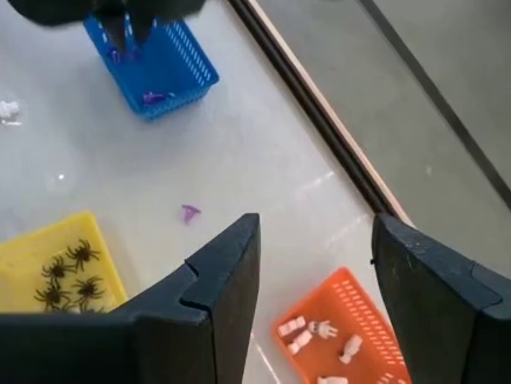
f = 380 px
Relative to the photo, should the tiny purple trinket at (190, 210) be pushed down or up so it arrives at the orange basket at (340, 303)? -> Down
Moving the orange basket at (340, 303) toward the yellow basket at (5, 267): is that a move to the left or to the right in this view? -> Left
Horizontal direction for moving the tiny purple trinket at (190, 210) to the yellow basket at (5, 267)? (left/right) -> Left
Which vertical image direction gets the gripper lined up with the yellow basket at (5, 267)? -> Down
